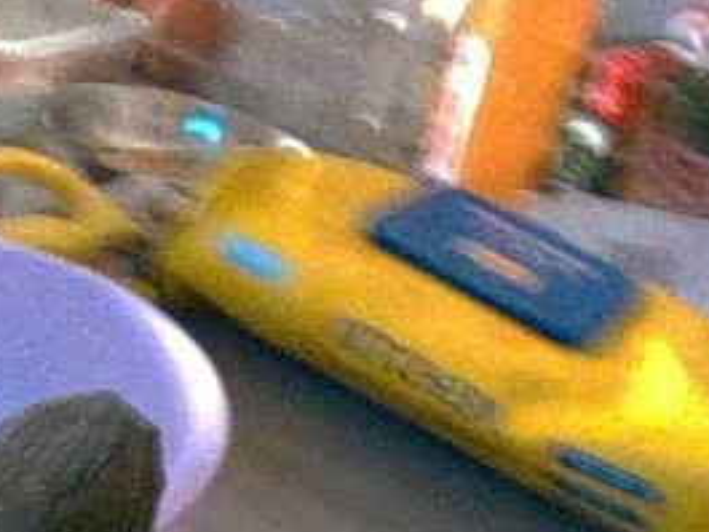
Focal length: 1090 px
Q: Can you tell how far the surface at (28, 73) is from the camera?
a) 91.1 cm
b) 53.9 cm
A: b
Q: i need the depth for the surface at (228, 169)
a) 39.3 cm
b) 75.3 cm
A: a
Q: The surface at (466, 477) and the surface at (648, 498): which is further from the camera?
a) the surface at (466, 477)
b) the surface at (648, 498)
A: a
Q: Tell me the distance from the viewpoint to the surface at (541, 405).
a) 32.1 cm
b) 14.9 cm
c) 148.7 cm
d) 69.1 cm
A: a
